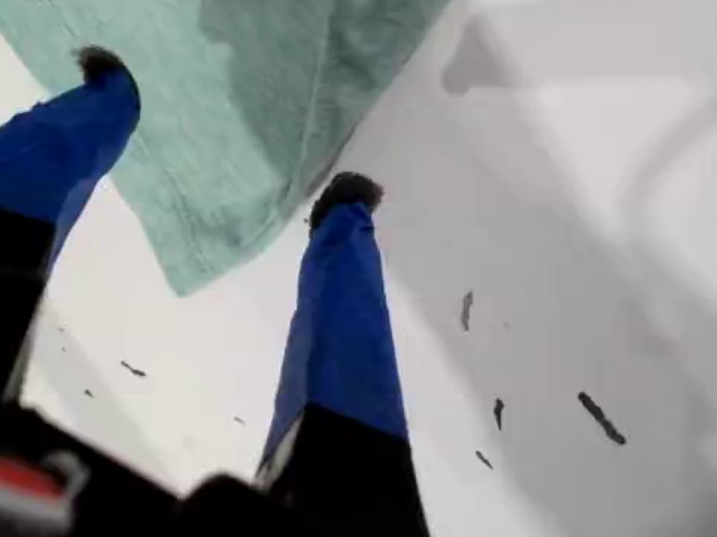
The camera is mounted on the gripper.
Estimate the camera's range to pixel (221, 106). Round it. Use a full sentence.
Answer:
The distance between the lens and pixel (221, 106) is 0.19 m.
Distance of pixel (167, 437) from the lens? Round it. Use a full sentence.
Answer:
The distance from the camera to pixel (167, 437) comes out to 0.26 m.
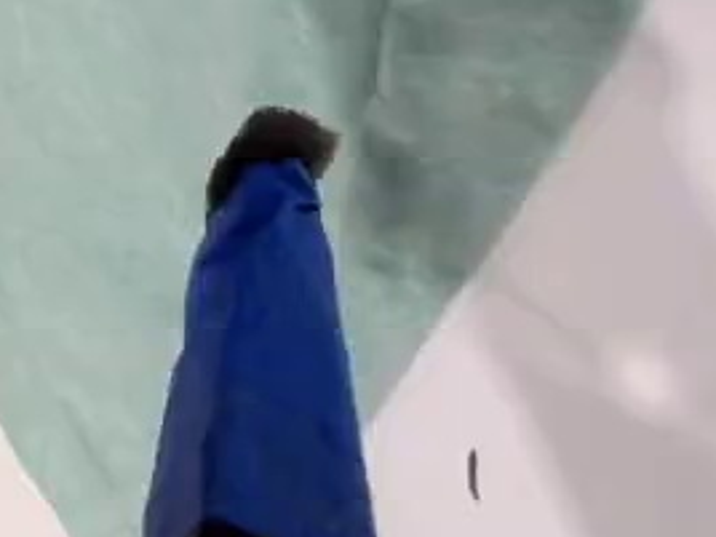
Estimate the camera's range to pixel (420, 343). Round it. Use a full sentence.
Answer:
The distance between the lens and pixel (420, 343) is 0.29 m.
Distance of pixel (687, 423) from the lens? Round it. Use a full sentence.
Answer:
The distance from the camera to pixel (687, 423) comes out to 0.27 m.
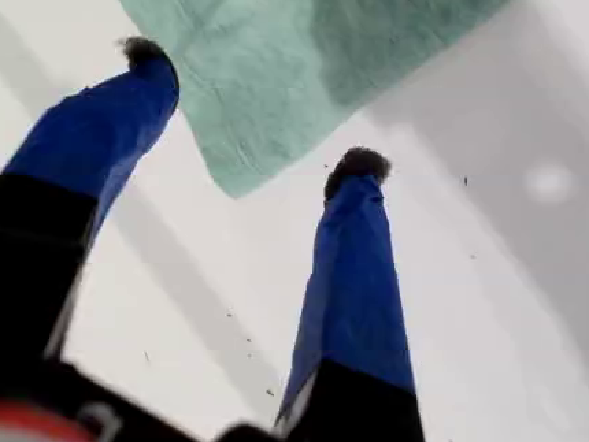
Estimate the camera's range to pixel (300, 39). Round it. Use a full sentence.
Answer:
The distance between the lens and pixel (300, 39) is 0.22 m.
Distance of pixel (252, 303) from the lens? Round it. Use a full sentence.
Answer:
The distance from the camera to pixel (252, 303) comes out to 0.28 m.
